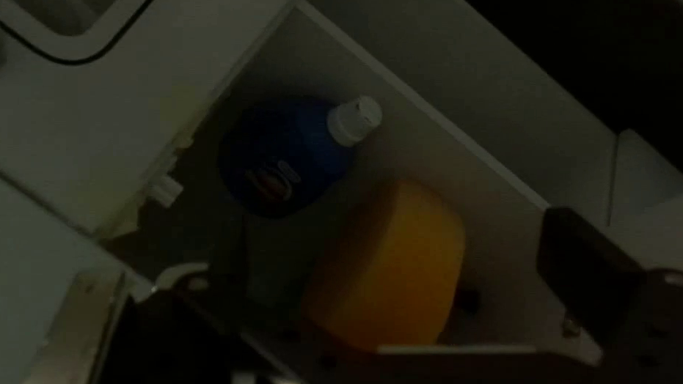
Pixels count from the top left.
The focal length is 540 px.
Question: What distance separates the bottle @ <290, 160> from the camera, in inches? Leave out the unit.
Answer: 12.9

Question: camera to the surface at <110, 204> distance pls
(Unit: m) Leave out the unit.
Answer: 0.164

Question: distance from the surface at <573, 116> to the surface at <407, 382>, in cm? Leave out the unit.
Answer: 33.2

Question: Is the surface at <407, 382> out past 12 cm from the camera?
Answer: No.

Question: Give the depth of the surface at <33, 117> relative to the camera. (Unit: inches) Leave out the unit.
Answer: 6.4

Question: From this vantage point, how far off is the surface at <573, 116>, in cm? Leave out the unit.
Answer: 36.9

